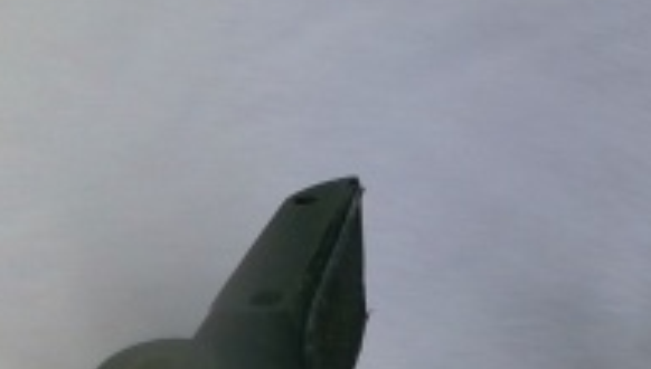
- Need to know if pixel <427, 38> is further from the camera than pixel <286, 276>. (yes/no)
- yes
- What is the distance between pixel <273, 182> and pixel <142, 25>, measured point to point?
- around 3.6 inches
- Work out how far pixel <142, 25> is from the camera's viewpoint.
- around 10.5 inches
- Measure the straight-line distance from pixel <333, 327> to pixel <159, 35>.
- around 7.7 inches
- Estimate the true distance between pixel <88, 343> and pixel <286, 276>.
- around 5.2 inches
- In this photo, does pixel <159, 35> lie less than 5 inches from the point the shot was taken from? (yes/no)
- no
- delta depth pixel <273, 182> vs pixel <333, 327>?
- around 4.9 inches
